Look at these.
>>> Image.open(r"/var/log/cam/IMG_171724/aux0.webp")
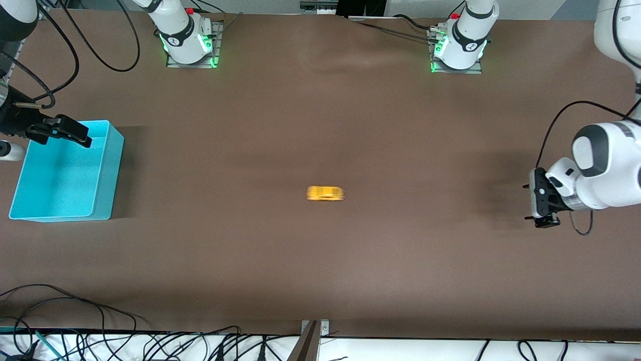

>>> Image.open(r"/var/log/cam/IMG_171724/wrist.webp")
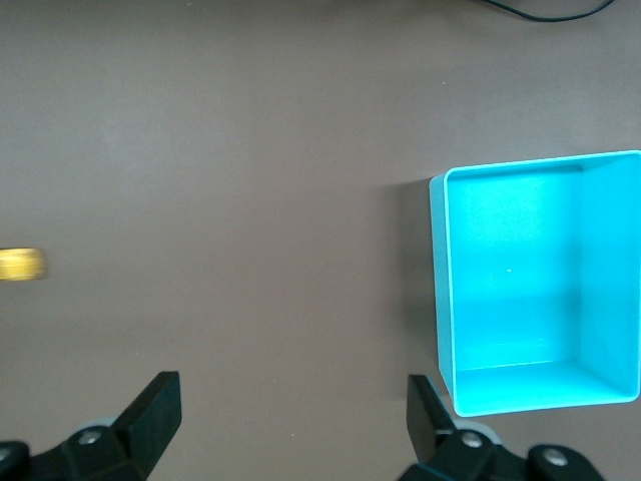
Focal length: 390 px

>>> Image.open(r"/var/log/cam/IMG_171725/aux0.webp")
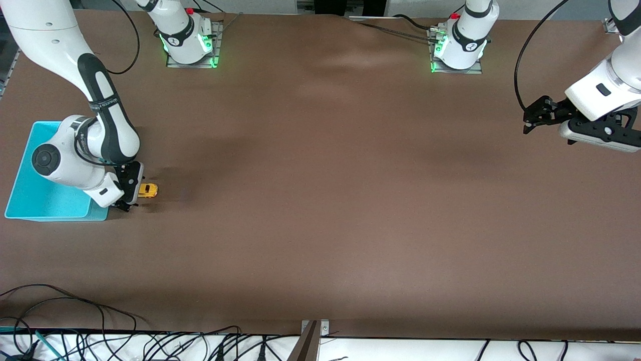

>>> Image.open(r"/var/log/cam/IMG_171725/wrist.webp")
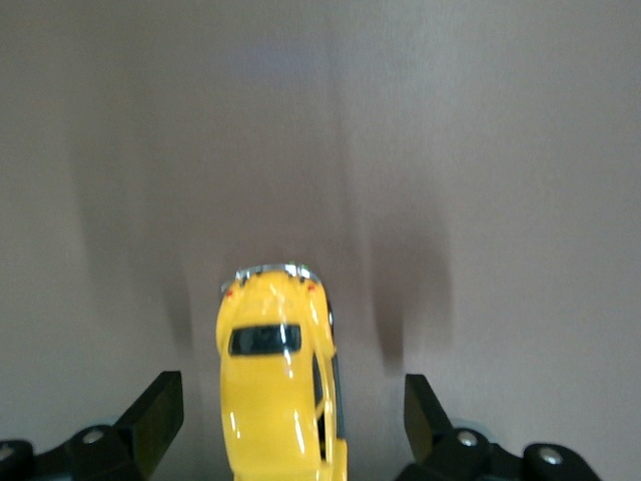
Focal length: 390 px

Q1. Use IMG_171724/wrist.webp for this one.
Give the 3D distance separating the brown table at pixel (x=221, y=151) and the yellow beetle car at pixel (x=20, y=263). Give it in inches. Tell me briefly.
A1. About 13.1 inches apart.

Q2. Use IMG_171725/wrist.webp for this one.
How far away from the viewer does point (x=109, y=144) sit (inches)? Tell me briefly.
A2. That's 6.4 inches.

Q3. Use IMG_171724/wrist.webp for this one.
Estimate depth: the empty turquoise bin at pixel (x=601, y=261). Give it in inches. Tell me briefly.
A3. Looks like 21.1 inches.

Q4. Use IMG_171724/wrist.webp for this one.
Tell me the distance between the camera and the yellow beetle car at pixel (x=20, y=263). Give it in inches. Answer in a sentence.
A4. The yellow beetle car at pixel (x=20, y=263) sits about 21.8 inches away.

